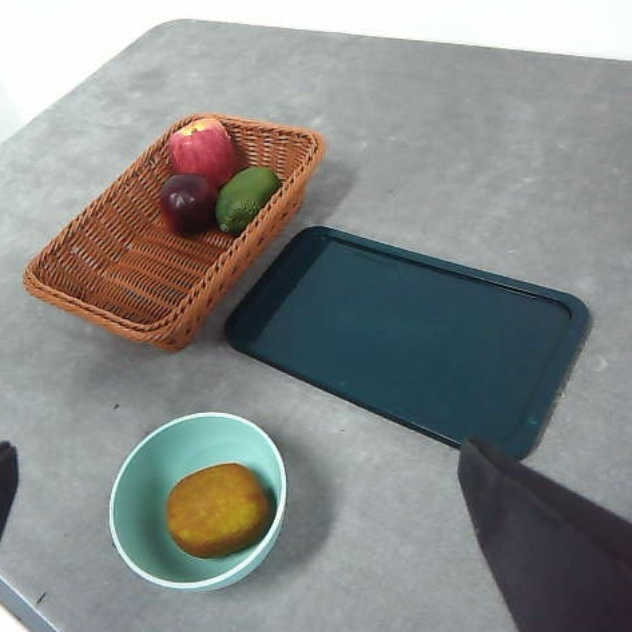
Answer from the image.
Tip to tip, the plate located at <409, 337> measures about 26.7 centimetres.
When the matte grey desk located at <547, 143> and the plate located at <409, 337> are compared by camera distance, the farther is the matte grey desk.
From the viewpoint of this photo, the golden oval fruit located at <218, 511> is 39.7 centimetres away.
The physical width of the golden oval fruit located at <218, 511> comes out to 6.8 centimetres.
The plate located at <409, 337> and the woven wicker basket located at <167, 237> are 27.6 centimetres apart.
